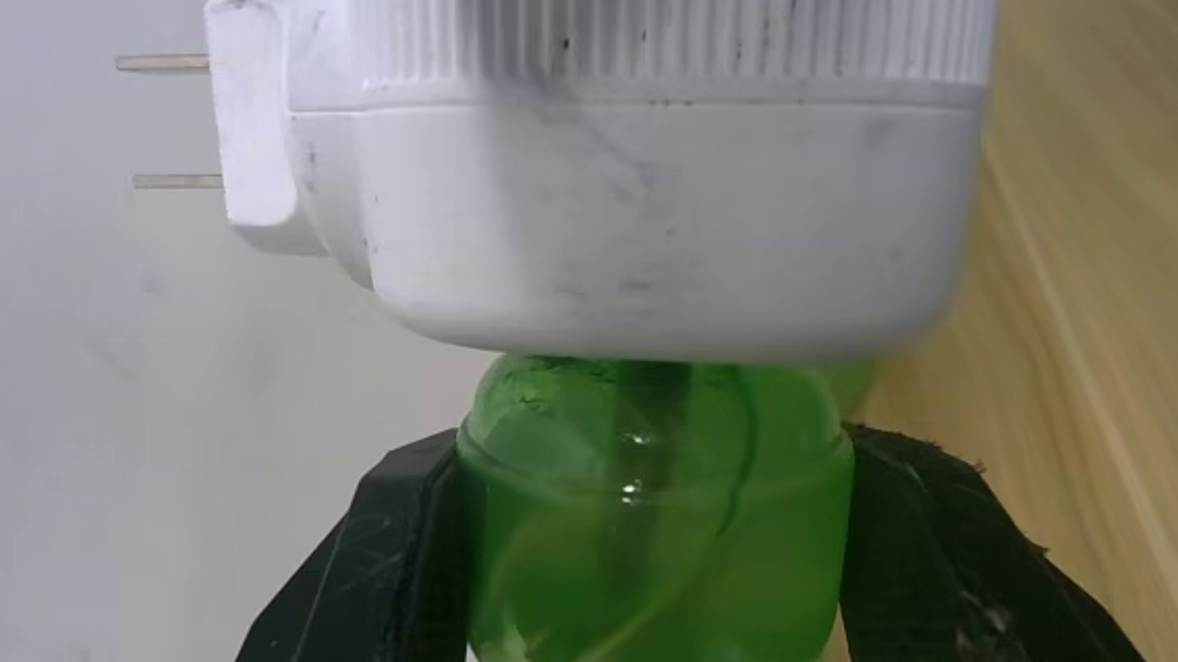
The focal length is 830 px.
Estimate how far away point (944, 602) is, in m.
0.066
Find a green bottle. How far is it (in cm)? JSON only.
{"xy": [662, 505], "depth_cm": 7.5}
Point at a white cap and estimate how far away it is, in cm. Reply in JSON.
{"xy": [590, 123], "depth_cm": 5.5}
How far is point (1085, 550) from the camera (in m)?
0.214
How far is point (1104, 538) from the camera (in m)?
0.213
